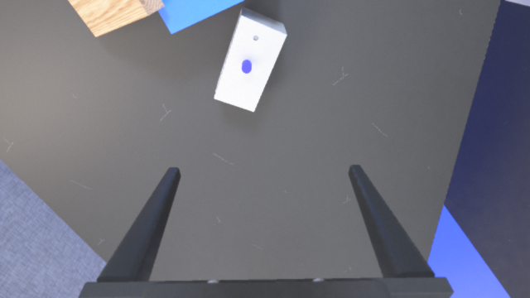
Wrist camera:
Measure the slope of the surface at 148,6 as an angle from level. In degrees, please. About 56 degrees
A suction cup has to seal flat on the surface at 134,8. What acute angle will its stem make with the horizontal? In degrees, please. About 56 degrees
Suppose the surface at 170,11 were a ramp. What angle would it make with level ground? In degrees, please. About 0 degrees
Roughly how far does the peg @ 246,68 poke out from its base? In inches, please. About 0.4 inches
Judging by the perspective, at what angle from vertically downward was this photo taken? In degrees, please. About 37 degrees
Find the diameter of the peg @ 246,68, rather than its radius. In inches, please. About 0.3 inches
